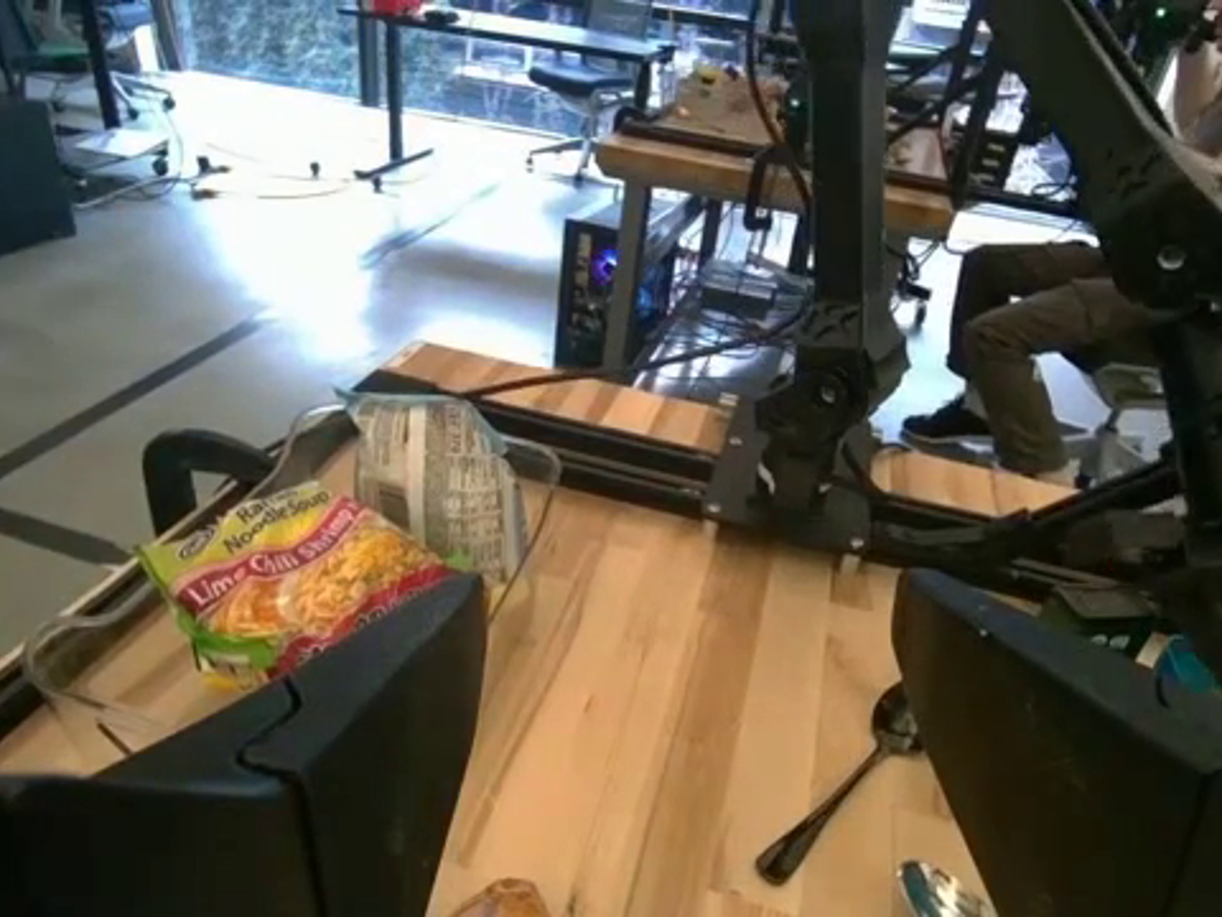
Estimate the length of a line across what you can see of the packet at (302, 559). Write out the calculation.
True size ≈ 11.5 cm
Endpoints: (181, 628), (381, 516)
Size in the image = √((381 − 181)² + (628 − 516)²) = 229 px
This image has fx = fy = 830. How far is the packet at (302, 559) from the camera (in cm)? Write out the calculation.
Depth = focal length × true size ÷ size in the image = 830 × 11.5 ÷ 229 = 41.7 cm
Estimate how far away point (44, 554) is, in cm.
176.4
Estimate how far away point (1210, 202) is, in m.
0.401
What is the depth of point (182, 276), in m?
3.096
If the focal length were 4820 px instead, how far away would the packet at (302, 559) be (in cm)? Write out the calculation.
Depth = focal length × true size ÷ size in the image = 4820 × 11.5 ÷ 229 = 242.1 cm
